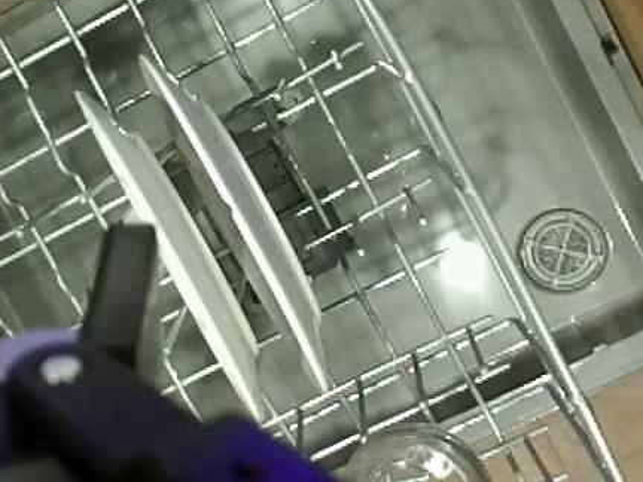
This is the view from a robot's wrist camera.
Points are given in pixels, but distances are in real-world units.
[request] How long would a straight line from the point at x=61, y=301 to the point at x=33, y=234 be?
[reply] 5.0cm
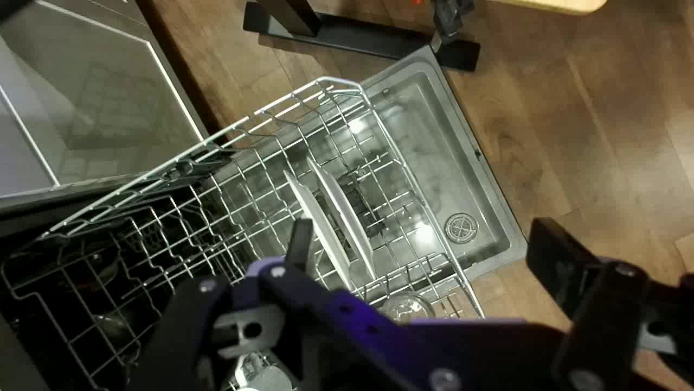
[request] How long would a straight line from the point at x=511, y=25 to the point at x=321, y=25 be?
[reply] 54.4cm
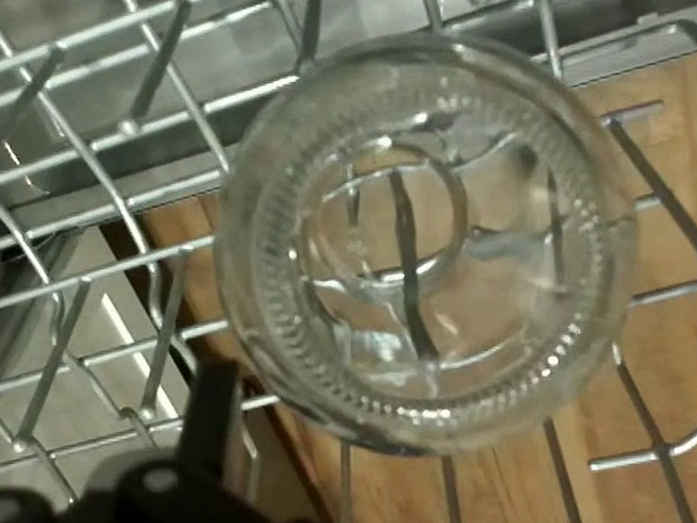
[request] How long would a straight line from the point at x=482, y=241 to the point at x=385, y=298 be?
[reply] 1.9cm
